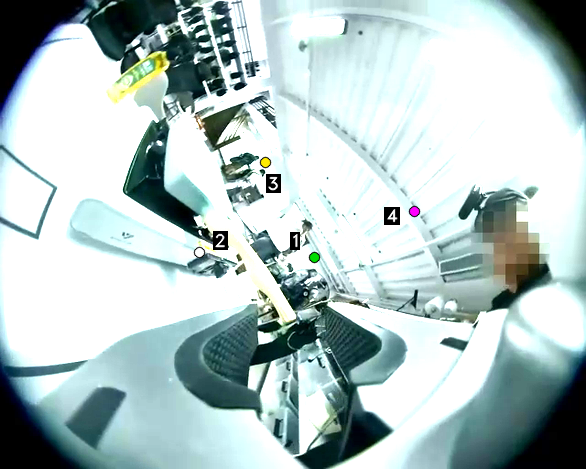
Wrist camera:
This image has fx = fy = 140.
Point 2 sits 0.22 meters from the camera.
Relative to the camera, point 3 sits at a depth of 4.44 meters.
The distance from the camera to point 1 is 4.79 meters.
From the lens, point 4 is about 1.53 meters away.
